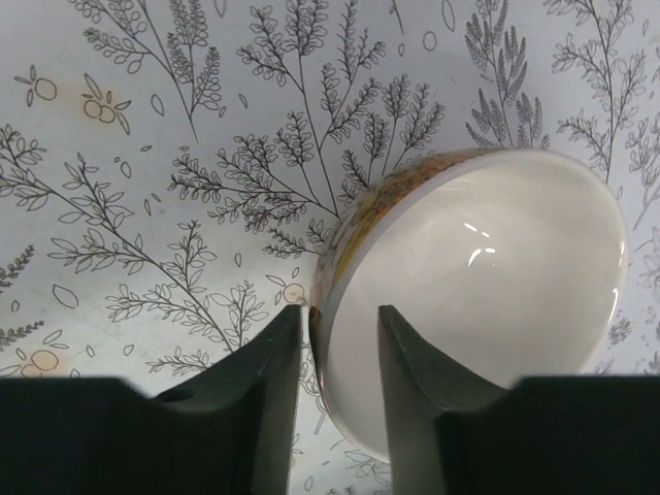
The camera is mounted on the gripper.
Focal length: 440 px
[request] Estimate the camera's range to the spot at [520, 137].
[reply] I'd say 19.0 centimetres.
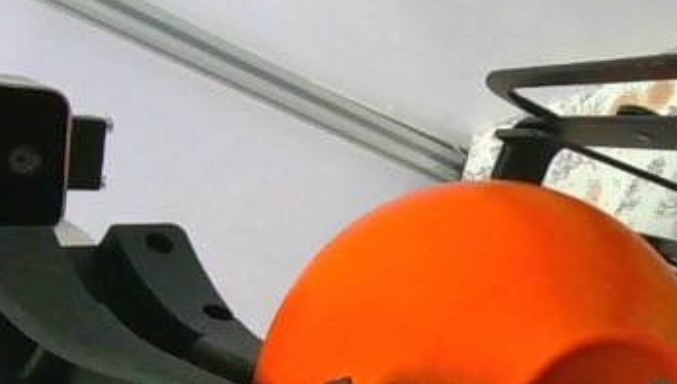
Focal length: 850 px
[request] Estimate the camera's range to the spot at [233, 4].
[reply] I'd say 75.4 centimetres.
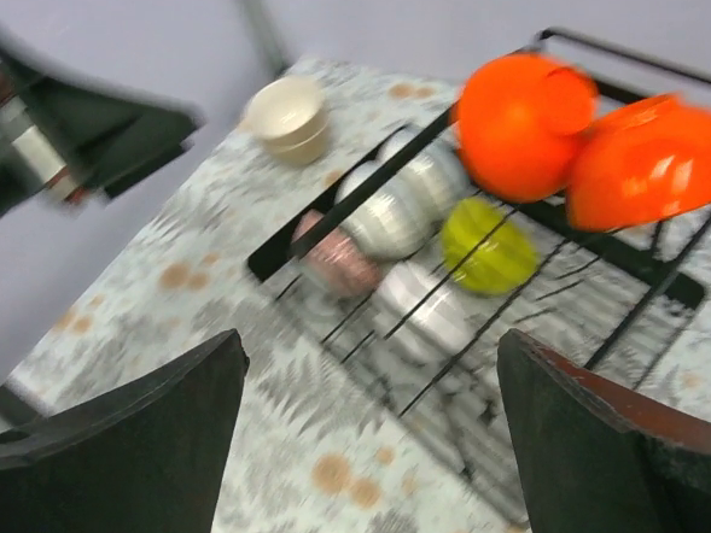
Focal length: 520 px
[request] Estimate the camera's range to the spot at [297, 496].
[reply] I'd say 51.9 centimetres.
